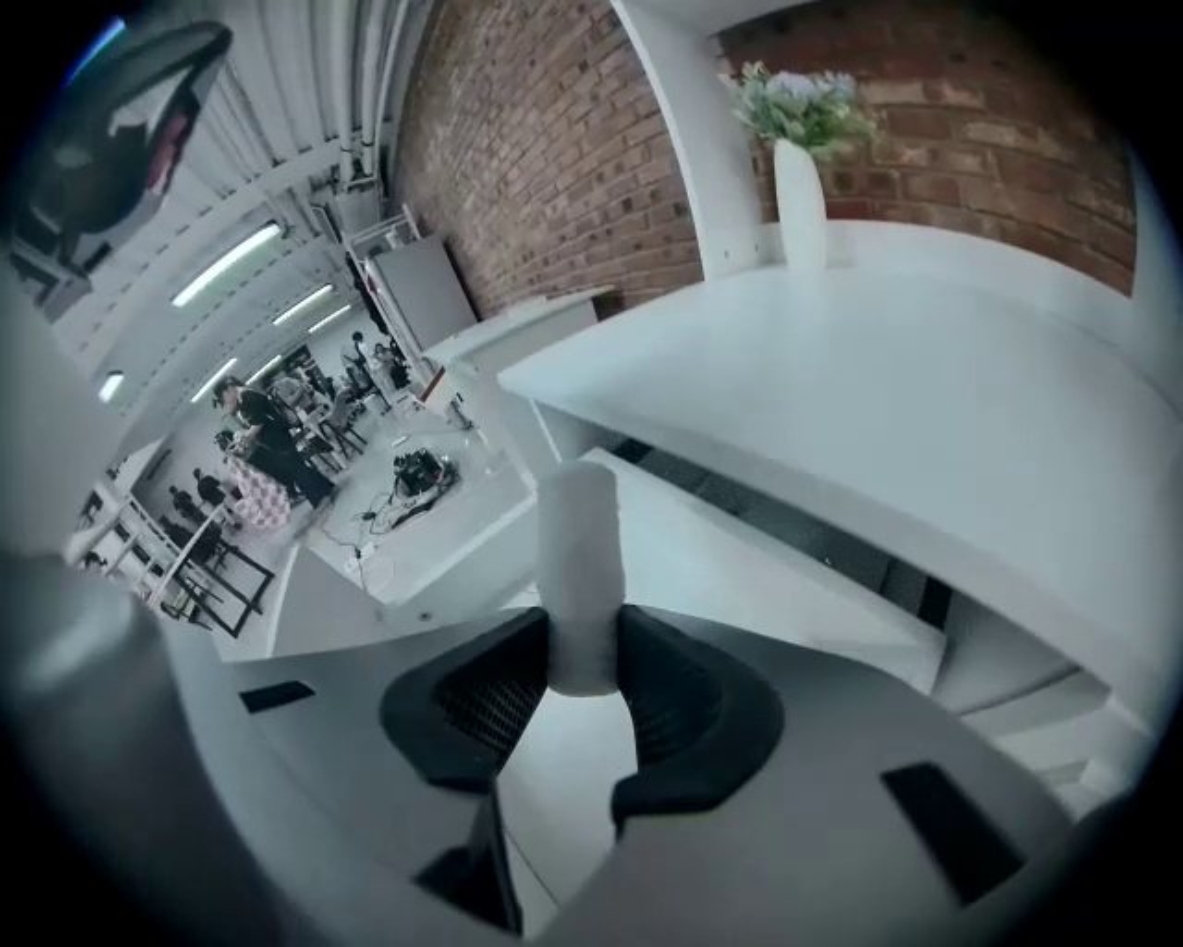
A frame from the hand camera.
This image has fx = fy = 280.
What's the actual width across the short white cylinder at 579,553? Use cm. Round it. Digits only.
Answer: 3
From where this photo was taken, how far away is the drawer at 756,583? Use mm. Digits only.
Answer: 183
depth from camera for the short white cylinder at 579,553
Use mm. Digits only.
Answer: 102
